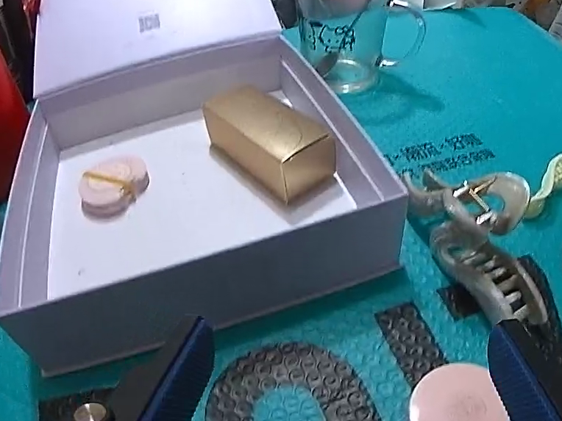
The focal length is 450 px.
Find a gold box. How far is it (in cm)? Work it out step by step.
Position in the image: (273, 141)
Endpoints: (244, 170), (293, 109)
Size in pixels = sqrt((293 - 244)**2 + (170 - 109)**2) = 78 px
Real size ~ 5.3 cm
Distance = focal length * real size / size in pixels = 450 * 5.3 / 78 = 30.6 cm
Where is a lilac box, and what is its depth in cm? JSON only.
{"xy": [158, 15], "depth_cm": 34.6}
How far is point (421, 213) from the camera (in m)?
0.270
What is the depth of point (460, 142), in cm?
35.0
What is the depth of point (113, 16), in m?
0.338
